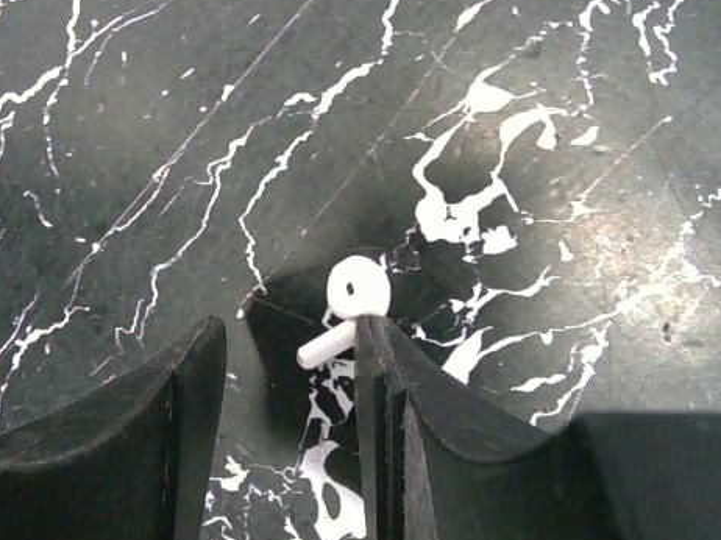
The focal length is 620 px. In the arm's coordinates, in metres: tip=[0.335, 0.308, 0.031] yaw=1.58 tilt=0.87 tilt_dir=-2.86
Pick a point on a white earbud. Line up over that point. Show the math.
White earbud: at (358, 291)
Going straight down, the gripper lands at: (305, 318)
Offset right in the image: about 0.014 m
Offset up in the image: about 0.008 m
Image right, in the arm's axes = (cos(yaw), sin(yaw)) = (cos(1.58), sin(1.58)) = (-0.009, 1.000)
Image up, in the arm's axes = (-sin(yaw), cos(yaw)) = (-1.000, -0.009)
Move = offset right * image right + offset up * image up = 0.014 * (-0.009, 1.000) + 0.008 * (-1.000, -0.009) = (-0.008, 0.014) m
New position = tip + move = (0.335, 0.308) + (-0.008, 0.014) = (0.327, 0.322) m
Distance to move = sqrt((-0.008)^2 + 0.014^2) = 0.016 m
Lined up before moving (within 0.02 m)? 0.016 < 0.02, so yes
